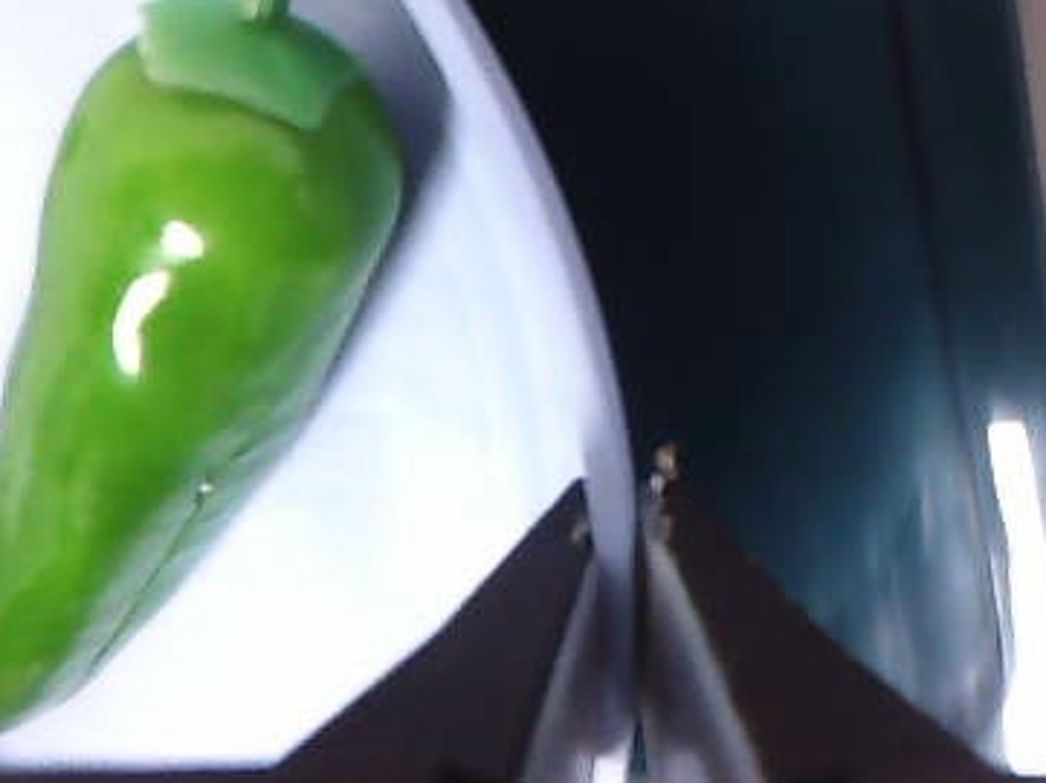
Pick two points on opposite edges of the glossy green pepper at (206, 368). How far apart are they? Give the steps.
True size ≈ 3.4 cm
Opposite edges: (36, 267), (300, 424)
Size in the image = √((300 - 36)² + (424 - 267)²) = 307 px
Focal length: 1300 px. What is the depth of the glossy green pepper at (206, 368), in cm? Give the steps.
Depth = focal length × true size / size in the image = 1300 × 3.4 / 307 = 14.4 cm
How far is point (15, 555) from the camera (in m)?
0.152
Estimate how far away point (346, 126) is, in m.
0.135
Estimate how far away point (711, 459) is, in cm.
17.6
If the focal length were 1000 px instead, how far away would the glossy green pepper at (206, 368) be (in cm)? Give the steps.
Depth = focal length × true size / size in the image = 1000 × 3.4 / 307 = 11.1 cm
